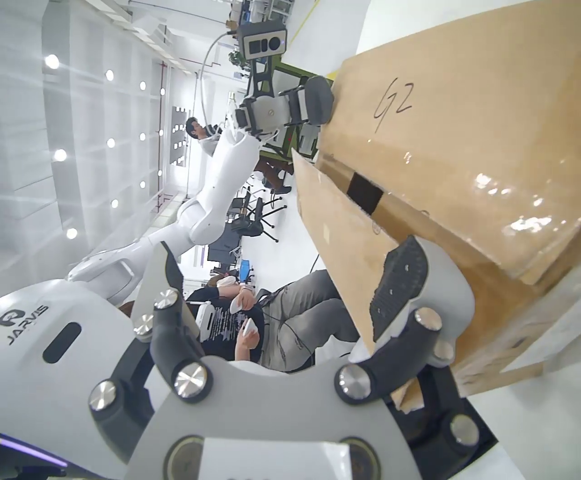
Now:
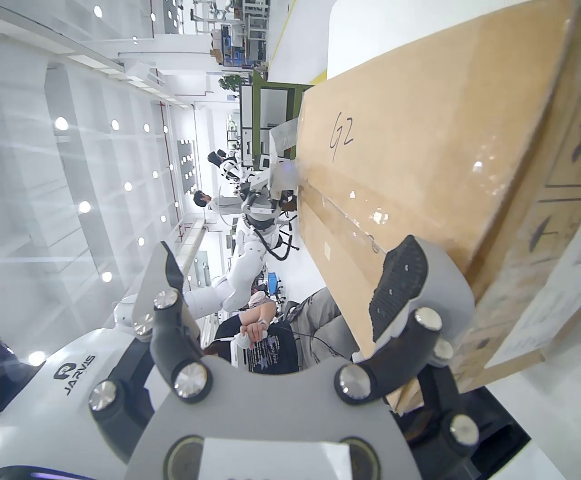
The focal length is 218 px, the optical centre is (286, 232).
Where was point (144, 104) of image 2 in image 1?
[145, 60]
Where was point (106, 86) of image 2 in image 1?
[108, 32]
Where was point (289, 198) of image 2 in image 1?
moved
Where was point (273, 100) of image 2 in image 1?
[284, 84]
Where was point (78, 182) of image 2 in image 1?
[58, 128]
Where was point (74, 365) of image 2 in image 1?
[22, 313]
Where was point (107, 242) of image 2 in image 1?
[78, 197]
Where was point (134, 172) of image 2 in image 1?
[120, 129]
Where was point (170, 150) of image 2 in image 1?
[163, 115]
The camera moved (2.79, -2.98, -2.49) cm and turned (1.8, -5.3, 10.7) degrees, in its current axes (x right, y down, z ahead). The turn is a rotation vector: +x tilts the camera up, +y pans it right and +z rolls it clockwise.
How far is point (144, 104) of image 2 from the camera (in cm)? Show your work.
Same point in image 1: (145, 60)
Lens distortion: too large to triangulate
Estimated depth: about 541.5 cm
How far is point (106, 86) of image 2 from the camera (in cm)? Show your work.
Same point in image 1: (108, 32)
Lens distortion: too large to triangulate
Estimated depth: about 433.9 cm
